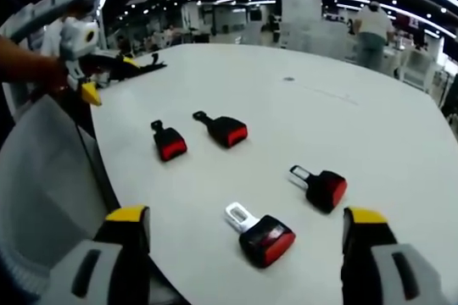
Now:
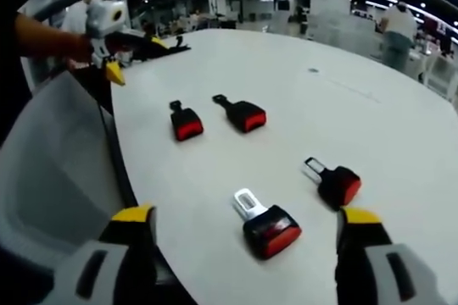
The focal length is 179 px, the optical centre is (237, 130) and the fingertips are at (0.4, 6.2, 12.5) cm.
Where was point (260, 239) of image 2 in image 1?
[258, 248]
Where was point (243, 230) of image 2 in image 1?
[239, 242]
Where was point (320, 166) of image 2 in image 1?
[305, 173]
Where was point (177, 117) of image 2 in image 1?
[160, 137]
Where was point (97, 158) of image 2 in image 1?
[81, 181]
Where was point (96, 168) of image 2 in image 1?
[84, 192]
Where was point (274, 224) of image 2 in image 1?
[268, 233]
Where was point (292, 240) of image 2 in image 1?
[287, 246]
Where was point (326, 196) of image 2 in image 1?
[315, 201]
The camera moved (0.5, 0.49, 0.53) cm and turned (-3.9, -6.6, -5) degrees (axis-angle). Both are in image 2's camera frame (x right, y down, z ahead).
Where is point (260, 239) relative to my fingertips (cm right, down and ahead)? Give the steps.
Same point in image 1: (258, 248)
Lens distortion: too large to triangulate
Estimated depth ≈ 14.6 cm
Right of the camera ≈ 2.1 cm
Down from the camera ≈ 10.3 cm
From the fingertips = (right, down, depth) - fingertips = (2.1, 10.3, 14.6) - (0.4, 6.2, 12.5) = (1.7, 4.1, 2.1) cm
Would the fingertips close on that exact spot? no
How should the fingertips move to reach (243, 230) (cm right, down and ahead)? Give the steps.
Same point in image 1: (239, 242)
Lens distortion: too large to triangulate
Estimated depth ≈ 16.3 cm
Right of the camera ≈ 0.6 cm
Down from the camera ≈ 10.2 cm
From the fingertips = (right, down, depth) - fingertips = (0.6, 10.2, 16.3) - (0.4, 6.2, 12.5) = (0.2, 4.0, 3.8) cm
Would the fingertips close on that exact spot? no
